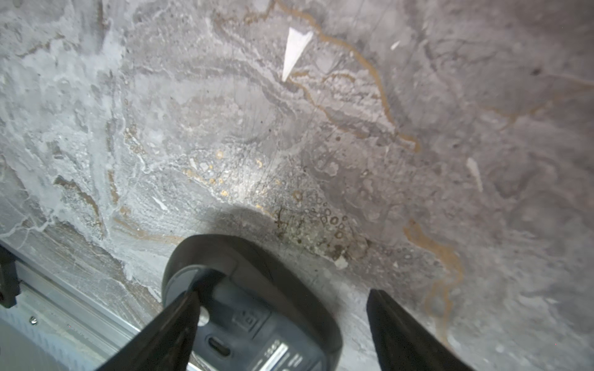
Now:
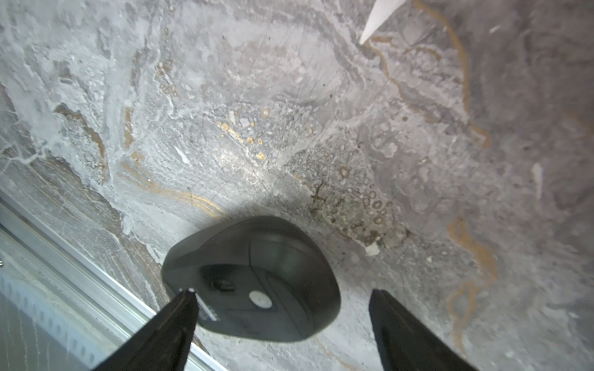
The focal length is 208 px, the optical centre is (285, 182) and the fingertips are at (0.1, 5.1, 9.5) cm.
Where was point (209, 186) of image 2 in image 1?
[188, 226]
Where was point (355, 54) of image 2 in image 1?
[281, 91]
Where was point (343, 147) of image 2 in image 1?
[291, 173]
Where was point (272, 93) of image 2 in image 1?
[221, 137]
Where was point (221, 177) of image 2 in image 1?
[196, 217]
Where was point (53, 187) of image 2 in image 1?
[64, 248]
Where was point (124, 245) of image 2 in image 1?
[130, 290]
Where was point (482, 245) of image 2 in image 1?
[441, 244]
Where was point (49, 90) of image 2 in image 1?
[47, 167]
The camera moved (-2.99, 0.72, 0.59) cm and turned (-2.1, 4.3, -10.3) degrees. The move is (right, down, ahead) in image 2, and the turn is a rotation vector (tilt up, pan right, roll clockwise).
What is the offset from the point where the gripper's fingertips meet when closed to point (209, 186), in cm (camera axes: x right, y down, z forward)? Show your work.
In image 1: (188, 226)
Lens distortion: small
Without the rotation = (188, 226) rotated by (2.1, -4.3, 10.3) degrees = (163, 200)
Parallax in x = 163 - 209 = -46 px
Pixels from centre = 163 - 285 = -122 px
Depth = (focal length * move right - pixels from centre * move ahead) / parallax = (208 * (-2.99) - (-122) * 0.59) / (-46) = (-621.92 - (-71.98)) / (-46) = -549.94 / (-46) = 12.0 cm
Right of the camera = (x - centre x) * depth / focal length = (209 - 285) * 12.0 / 208 = -4.4 cm
Down from the camera = (y - centre y) * depth / focal length = (186 - 182) * 12.0 / 208 = 0.2 cm
From the fingertips = (right, down, depth) - fingertips = (-4.4, 0.2, 12.0) - (0.1, 5.1, 9.5) = (-4.5, -4.9, 2.5) cm
Between the fingers? no
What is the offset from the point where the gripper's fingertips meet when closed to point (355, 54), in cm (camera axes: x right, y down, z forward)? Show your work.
In image 1: (281, 91)
Lens distortion: small
Without the rotation = (281, 91) rotated by (2.1, -4.3, 10.3) degrees = (283, 81)
Parallax in x = 283 - 355 = -72 px
Pixels from centre = 283 - 285 = -2 px
Depth = (focal length * move right - pixels from centre * move ahead) / parallax = (208 * (-2.99) - (-2) * 0.59) / (-72) = (-621.92 - (-1.18)) / (-72) = -620.74 / (-72) = 8.6 cm
Right of the camera: about 2.9 cm
Down from the camera: about -5.0 cm
From the fingertips = (right, down, depth) - fingertips = (2.9, -5.0, 8.6) - (0.1, 5.1, 9.5) = (2.8, -10.1, -0.9) cm
Between the fingers? no
